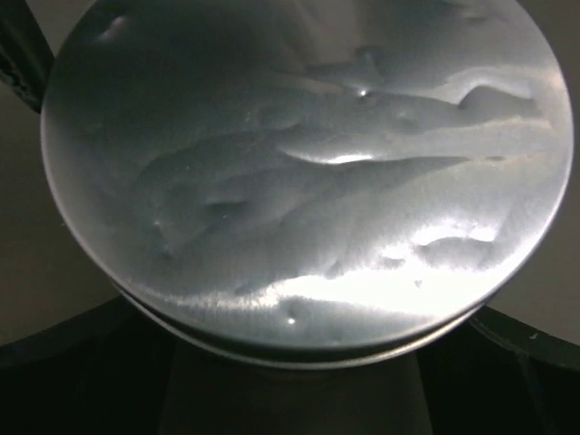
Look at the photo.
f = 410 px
What is the distance between the camera and the spot at column 524, row 352? Use millimeters.
Its depth is about 72 mm.

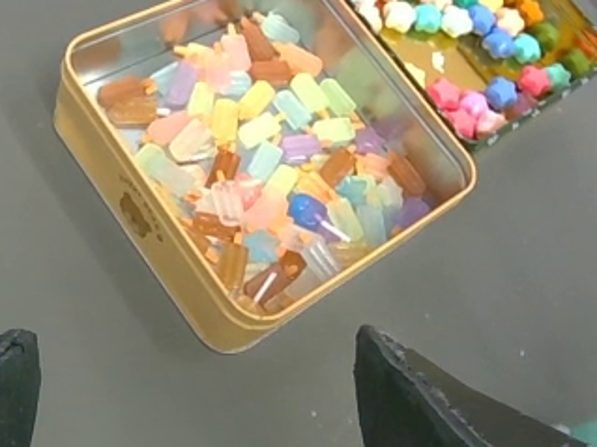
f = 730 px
What is the distance between the camera and the spot at column 309, row 307? Use millimeters.
Its depth is about 425 mm.

